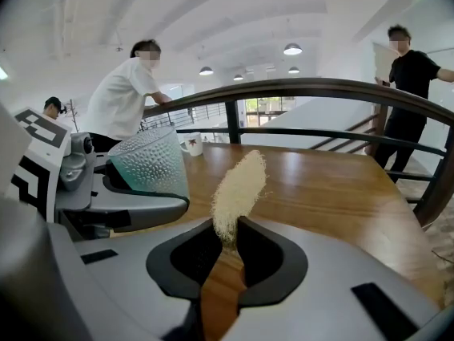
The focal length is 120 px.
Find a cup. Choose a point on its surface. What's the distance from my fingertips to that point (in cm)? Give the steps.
Where the fingertips would meet: at (224, 212), depth ≈ 10.7 cm
Cup: at (192, 142), depth ≈ 49.9 cm
Ahead = object depth - fingertip depth = 49.9 - 10.7 = 39.2 cm
Right of the fingertips ≈ -16.0 cm
Down from the fingertips ≈ -11.1 cm
Total distance = sqrt(ahead^2 + right^2 + down^2) = sqrt(39.2^2 + (-16.0)^2 + (-11.1)^2) = 43.8 cm
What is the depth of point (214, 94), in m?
0.618
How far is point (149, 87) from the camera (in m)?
0.653
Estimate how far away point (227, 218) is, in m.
0.091
